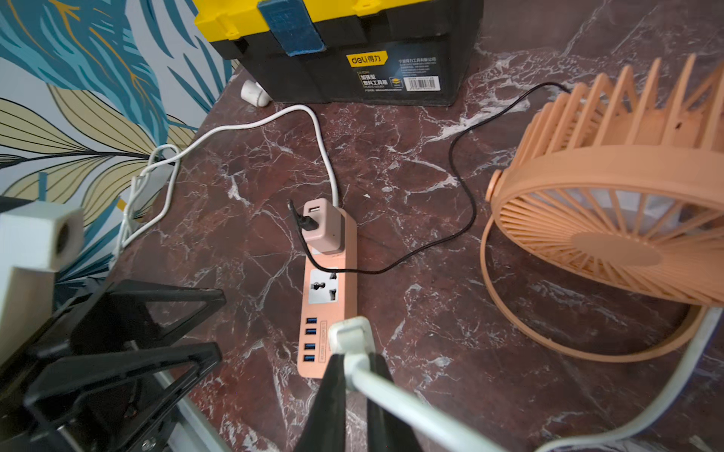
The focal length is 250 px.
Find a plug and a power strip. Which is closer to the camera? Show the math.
Plug: pixel (322, 237), depth ≈ 23.4 cm
Power strip: pixel (330, 289), depth ≈ 25.9 cm
Depths: 23.4 < 25.9
Closer to the camera: plug
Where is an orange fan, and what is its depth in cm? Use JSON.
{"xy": [607, 196], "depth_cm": 11.6}
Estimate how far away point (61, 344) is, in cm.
14.8
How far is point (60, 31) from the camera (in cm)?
41.9
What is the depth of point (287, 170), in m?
0.399
